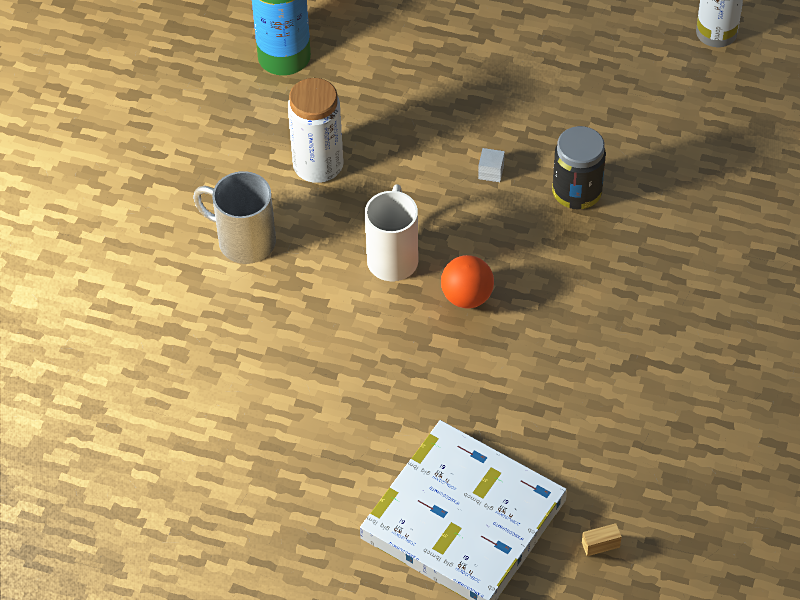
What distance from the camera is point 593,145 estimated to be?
292.9 centimetres

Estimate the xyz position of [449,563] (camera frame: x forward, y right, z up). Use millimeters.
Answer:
(2666, 60, -317)

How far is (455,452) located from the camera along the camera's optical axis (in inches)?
108.42

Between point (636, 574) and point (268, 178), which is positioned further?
point (268, 178)

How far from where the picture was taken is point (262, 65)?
314.9 cm

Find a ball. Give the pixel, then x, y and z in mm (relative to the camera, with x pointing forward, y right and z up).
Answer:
[467,281], at (2860, 87, 24)

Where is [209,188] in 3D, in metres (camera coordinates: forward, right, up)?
(2.919, -0.251, 0.147)

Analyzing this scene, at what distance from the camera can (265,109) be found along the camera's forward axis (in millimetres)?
3109

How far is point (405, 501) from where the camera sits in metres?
2.715

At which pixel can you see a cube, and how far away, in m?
(491, 165), 3.008 m

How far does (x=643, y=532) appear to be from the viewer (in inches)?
107.07

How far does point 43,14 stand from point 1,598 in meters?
0.943

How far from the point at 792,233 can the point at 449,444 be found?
1.896 ft

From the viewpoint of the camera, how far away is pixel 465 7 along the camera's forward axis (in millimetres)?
3212

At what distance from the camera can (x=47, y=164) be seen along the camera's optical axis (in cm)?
306.0

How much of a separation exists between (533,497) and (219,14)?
926 mm

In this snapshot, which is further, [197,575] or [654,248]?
[654,248]

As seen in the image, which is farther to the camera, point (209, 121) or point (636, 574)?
point (209, 121)

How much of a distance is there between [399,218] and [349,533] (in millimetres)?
449
